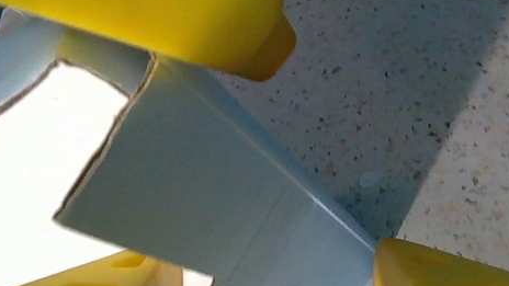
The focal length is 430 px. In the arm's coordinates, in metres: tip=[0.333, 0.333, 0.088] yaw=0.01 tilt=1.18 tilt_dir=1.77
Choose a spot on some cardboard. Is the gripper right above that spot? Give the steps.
Cardboard: pixel (187, 184)
Spot straight below the gripper: (276, 261)
Gap right in the picture ~ 0.002 m
Gap up in the picture ~ 0.001 m
Picture right, in the arm's axes = (cos(yaw), sin(yaw)) = (cos(0.01), sin(0.01)) = (1.000, 0.010)
Picture up, in the arm's axes = (-sin(yaw), cos(yaw)) = (-0.010, 1.000)
Move = gap right * picture right + gap up * picture up = 0.002 * (1.000, 0.010) + 0.001 * (-0.010, 1.000) = (0.002, 0.001) m
Target = tip + move = (0.333, 0.333) + (0.002, 0.001) = (0.335, 0.334) m
Distance to move = sqrt(0.002**2 + 0.001**2) = 0.002 m
Lined up (within 0.02 m)? 0.002 < 0.02, so yes
